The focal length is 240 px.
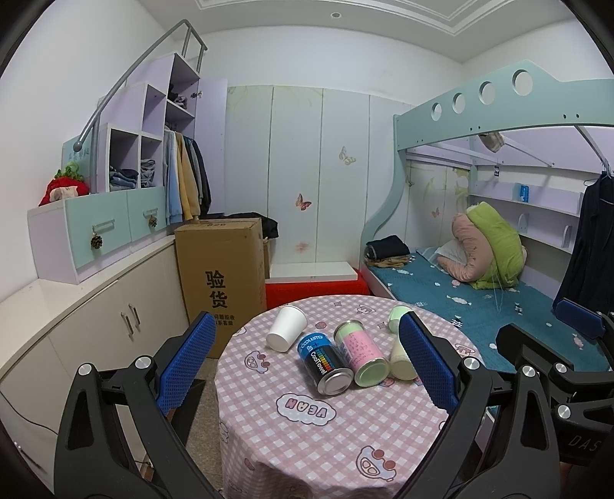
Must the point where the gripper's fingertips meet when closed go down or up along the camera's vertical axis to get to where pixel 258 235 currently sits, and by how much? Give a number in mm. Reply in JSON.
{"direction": "up", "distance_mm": 97}

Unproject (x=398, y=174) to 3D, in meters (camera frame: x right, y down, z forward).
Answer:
(0.766, -0.612, 1.815)

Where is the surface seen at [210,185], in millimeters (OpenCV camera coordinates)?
(-732, -467, 1641)

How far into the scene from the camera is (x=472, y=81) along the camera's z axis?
73.5 centimetres

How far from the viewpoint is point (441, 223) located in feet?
6.49

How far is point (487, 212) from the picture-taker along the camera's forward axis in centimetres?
136.9

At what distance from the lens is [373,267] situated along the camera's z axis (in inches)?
68.05

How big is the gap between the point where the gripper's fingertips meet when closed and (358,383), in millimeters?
305

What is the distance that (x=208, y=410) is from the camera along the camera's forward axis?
2.973ft

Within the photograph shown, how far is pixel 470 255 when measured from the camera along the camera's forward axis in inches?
53.68

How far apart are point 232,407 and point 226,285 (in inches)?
36.81

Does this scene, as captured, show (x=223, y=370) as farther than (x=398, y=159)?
No

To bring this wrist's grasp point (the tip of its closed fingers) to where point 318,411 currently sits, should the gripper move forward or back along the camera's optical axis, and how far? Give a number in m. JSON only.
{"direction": "forward", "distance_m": 0.177}

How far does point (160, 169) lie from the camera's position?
3.657 ft

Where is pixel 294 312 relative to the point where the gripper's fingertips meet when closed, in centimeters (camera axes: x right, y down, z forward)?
(-2.8, 10.8, 37.0)

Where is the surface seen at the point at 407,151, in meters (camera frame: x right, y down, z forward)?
(0.851, -0.807, 1.758)

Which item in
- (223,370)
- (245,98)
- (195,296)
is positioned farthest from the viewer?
(245,98)

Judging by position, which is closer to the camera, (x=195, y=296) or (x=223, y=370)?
(x=223, y=370)

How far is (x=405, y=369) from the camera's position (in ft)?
1.14

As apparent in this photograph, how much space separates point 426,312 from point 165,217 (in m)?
1.34

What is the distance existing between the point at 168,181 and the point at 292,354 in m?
1.19

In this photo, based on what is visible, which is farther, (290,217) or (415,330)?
(290,217)

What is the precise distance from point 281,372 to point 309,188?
157.4 cm

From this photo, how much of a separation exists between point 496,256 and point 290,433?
163.2 cm

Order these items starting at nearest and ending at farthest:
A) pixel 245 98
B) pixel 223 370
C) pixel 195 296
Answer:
pixel 223 370, pixel 195 296, pixel 245 98

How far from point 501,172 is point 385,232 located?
1.25 m

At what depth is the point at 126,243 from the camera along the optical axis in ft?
2.69
